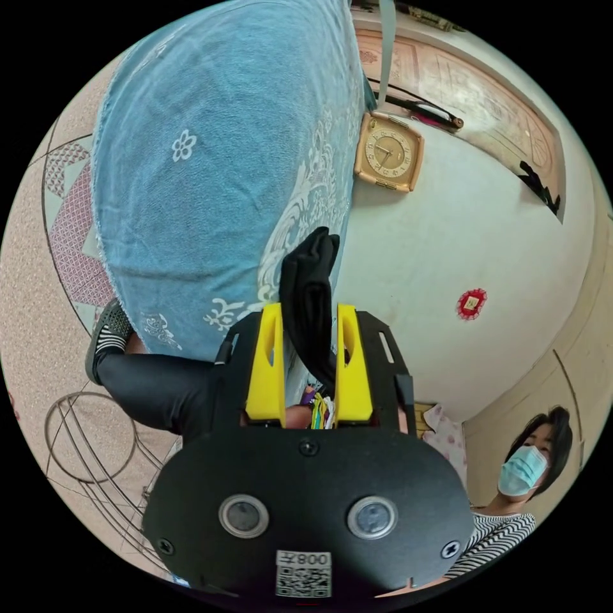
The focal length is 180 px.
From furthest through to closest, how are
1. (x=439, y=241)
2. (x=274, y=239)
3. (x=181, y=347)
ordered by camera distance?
(x=439, y=241) > (x=181, y=347) > (x=274, y=239)

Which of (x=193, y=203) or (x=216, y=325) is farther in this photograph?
(x=216, y=325)

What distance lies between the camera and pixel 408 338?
62.60 inches

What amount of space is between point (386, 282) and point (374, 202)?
62.6cm

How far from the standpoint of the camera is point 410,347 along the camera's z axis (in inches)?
64.70

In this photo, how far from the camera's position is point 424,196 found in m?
0.904

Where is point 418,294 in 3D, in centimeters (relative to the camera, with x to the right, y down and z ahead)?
(89.7, -15.8, 131.5)

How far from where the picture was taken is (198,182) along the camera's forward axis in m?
0.110

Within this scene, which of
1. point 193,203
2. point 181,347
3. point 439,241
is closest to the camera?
point 193,203

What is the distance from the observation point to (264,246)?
177 millimetres

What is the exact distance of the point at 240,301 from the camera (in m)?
0.200

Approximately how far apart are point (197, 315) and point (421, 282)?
4.893ft

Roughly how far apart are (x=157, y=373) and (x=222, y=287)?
0.211 metres

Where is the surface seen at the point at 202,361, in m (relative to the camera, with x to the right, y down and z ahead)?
(-0.186, 0.083, 0.272)

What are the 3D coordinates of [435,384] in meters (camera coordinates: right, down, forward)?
(1.595, 0.906, 1.840)

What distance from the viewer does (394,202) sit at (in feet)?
3.273

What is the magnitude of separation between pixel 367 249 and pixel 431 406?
95.36 inches

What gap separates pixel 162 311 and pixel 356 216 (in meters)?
1.271

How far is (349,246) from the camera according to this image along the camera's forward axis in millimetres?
1287

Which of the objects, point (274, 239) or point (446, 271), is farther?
point (446, 271)

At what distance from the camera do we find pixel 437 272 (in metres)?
1.167

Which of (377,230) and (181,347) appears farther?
(377,230)

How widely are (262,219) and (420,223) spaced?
129.8cm
